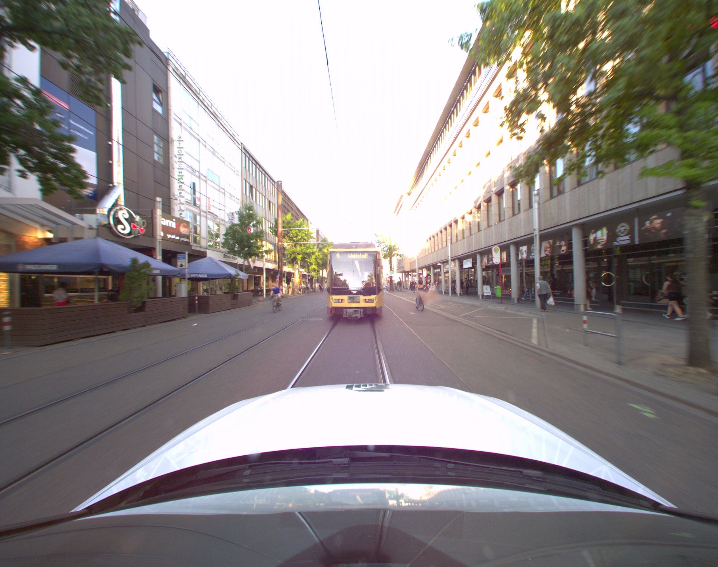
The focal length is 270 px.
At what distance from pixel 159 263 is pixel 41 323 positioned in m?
5.29

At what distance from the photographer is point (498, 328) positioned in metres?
9.36

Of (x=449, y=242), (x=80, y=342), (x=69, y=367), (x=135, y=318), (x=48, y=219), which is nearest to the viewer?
(x=69, y=367)

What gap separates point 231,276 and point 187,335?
8.92 metres

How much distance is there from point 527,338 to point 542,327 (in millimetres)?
2076

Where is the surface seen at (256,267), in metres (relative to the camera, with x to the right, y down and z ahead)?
(-11.84, -1.57, 29.71)

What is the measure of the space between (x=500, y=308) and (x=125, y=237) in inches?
740

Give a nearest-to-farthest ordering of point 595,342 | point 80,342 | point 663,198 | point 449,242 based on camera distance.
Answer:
point 595,342
point 80,342
point 663,198
point 449,242

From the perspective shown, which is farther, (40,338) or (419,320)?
(419,320)

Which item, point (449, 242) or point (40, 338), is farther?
point (449, 242)

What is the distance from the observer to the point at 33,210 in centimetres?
992

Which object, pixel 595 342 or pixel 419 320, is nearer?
pixel 595 342

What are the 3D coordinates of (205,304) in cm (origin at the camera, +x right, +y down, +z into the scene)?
(-874, 121, 1485)

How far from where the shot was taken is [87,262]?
347 inches

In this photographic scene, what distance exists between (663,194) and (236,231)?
74.1 feet

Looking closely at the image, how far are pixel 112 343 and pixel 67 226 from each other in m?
7.39

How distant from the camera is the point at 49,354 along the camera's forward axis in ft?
20.6

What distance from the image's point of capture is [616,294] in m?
13.4

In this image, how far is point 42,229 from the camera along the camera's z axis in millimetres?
11279

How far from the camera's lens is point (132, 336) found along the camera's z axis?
331 inches

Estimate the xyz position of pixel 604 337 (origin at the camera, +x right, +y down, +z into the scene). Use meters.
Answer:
(6.40, 1.46, 7.17)

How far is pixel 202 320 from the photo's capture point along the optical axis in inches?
486

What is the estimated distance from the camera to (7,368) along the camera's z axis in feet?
17.2
